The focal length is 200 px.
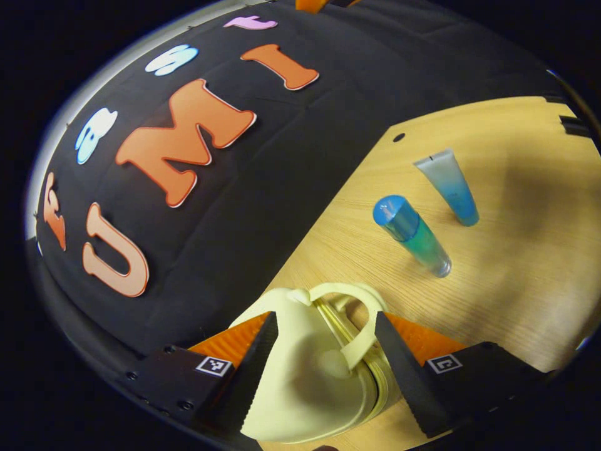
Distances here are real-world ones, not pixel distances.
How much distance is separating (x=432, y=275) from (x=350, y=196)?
41.6 centimetres

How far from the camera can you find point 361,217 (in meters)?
0.478

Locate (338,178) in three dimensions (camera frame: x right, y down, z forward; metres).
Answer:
(0.129, -0.188, 0.666)

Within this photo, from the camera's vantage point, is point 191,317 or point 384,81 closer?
point 384,81

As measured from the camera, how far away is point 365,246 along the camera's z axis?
0.398 metres

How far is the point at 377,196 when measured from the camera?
0.472m

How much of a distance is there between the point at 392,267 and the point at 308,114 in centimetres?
57.5

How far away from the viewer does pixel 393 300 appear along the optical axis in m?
0.253

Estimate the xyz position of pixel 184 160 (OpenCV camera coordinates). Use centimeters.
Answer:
(-33.9, -20.8, 47.3)

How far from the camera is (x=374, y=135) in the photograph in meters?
0.661

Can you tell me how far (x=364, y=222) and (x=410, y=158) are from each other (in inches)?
9.51

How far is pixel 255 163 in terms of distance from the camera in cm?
55.5

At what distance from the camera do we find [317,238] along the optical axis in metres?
0.607

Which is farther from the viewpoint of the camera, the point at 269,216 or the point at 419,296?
the point at 269,216

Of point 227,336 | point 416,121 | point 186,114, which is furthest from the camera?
point 416,121

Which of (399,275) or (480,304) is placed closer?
(480,304)

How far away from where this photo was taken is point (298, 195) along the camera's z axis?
634mm

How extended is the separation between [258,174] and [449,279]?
55.1 centimetres

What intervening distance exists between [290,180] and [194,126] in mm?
365

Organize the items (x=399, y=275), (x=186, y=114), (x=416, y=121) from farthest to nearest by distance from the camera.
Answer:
(x=416, y=121), (x=186, y=114), (x=399, y=275)

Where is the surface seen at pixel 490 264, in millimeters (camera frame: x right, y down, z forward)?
(227, 54, 153)

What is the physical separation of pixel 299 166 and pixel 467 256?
21.22 inches

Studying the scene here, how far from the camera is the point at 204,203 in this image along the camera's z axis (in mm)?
532
